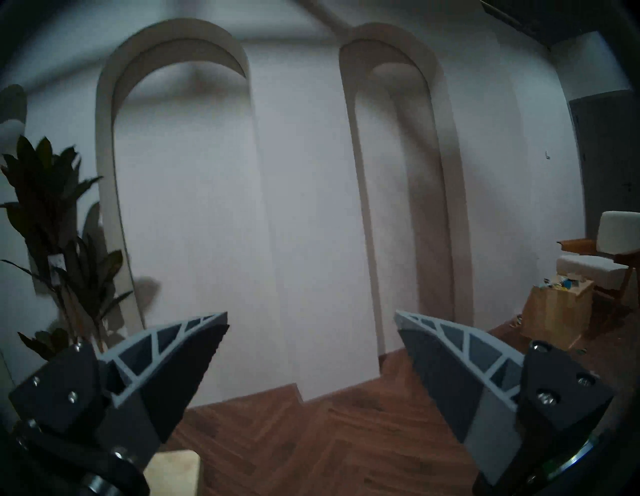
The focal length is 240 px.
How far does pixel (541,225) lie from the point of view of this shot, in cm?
The depth is 215.8 cm.
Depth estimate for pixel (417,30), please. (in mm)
Looks like 1389 mm.
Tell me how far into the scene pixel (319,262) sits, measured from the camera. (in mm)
The depth is 1295 mm.
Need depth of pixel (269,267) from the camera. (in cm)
Close to 141.2 cm.
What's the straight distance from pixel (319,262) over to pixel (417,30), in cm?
I get 170.0 cm.
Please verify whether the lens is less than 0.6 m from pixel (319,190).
No
